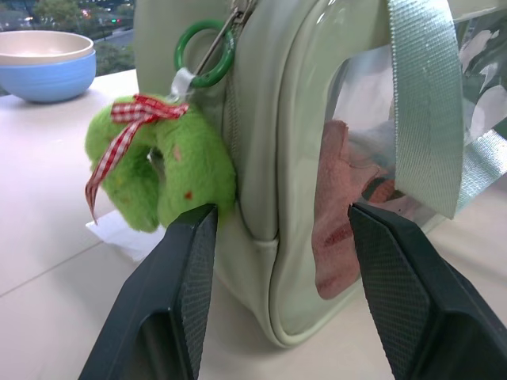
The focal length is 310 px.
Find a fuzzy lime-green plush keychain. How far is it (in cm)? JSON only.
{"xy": [196, 176], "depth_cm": 9.9}
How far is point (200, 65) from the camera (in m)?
0.103
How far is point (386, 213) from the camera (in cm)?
8.9
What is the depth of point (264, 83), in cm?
8.5
